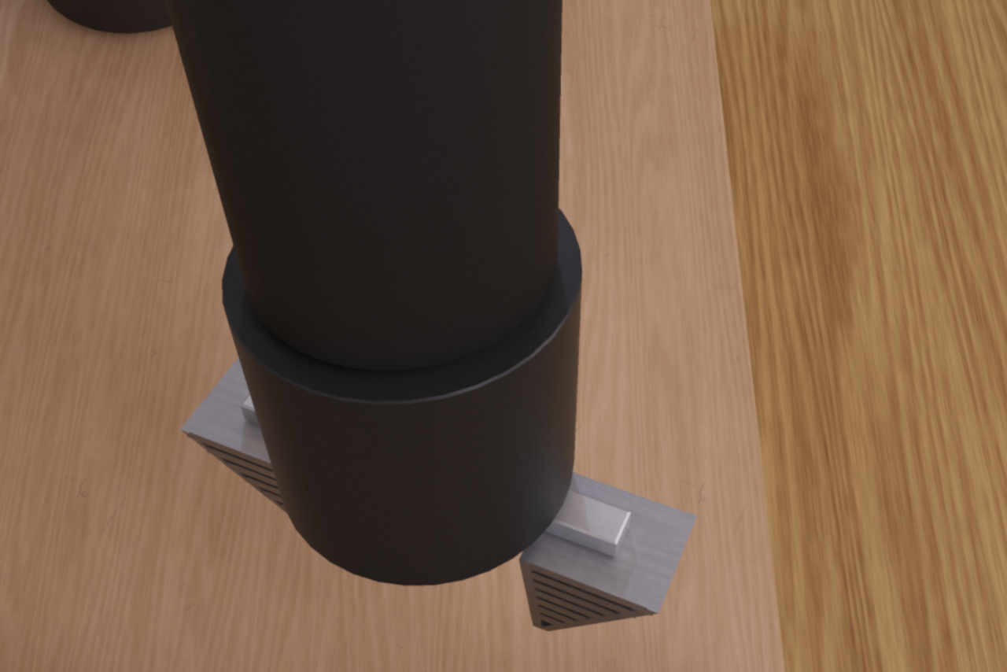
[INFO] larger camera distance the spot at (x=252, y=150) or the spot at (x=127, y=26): the spot at (x=127, y=26)
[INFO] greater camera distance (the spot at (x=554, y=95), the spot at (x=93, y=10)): the spot at (x=93, y=10)
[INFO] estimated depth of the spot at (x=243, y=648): 436 mm
